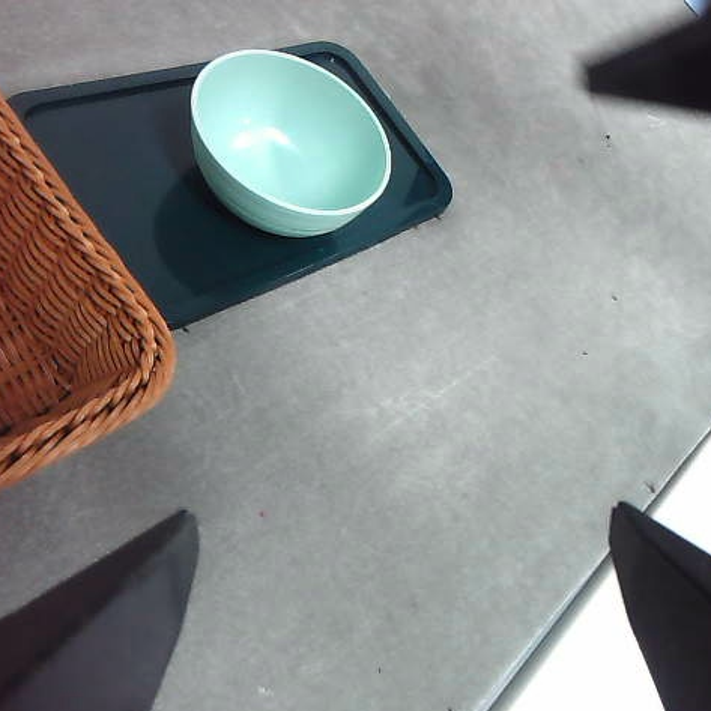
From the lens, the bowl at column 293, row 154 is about 46.1 centimeters away.
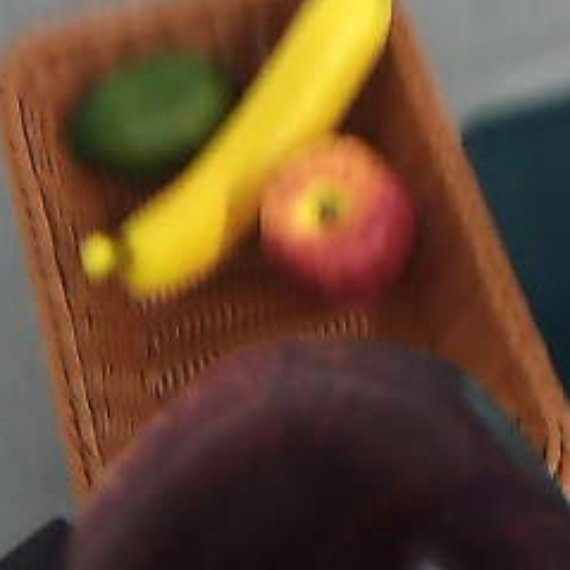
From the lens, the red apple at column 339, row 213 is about 45.5 centimeters away.
